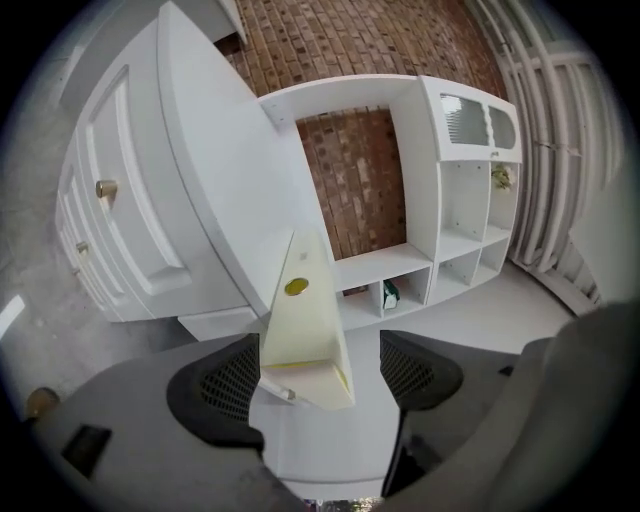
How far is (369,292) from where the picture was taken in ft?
2.943

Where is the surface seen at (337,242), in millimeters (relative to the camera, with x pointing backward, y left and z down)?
(-863, -97, -78)

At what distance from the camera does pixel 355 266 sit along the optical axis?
0.728m

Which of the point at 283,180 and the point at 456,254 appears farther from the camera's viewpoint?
the point at 456,254

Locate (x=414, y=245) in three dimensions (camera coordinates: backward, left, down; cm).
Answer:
(-72.1, -49.3, -5.5)

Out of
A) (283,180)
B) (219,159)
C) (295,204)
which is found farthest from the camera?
(295,204)

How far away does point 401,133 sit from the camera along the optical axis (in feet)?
1.660

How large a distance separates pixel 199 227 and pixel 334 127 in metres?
0.760

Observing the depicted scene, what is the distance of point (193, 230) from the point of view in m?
0.128

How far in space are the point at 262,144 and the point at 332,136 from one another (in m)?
0.472

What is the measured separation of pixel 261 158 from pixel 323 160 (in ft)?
1.568

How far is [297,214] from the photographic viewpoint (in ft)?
1.787

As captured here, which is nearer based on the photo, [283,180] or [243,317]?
[243,317]

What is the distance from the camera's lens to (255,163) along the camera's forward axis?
245 millimetres

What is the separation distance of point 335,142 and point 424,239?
2.024ft

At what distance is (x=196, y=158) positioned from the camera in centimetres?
10.2

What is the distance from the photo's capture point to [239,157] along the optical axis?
18.6cm

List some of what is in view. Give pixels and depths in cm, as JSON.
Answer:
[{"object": "shelf", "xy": [412, 170], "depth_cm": 54.8}]
